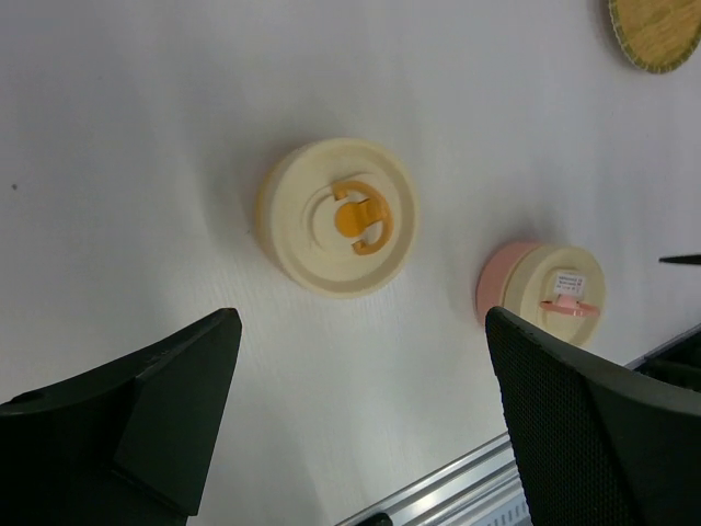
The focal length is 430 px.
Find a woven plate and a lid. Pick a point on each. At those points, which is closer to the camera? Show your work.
Woven plate: pixel (658, 32), depth ≈ 48.8 cm
Lid: pixel (336, 203), depth ≈ 29.9 cm
Comparison: 29.9 < 48.8
Answer: lid
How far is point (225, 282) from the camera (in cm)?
33.9
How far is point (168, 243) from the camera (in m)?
0.318
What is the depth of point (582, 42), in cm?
45.4
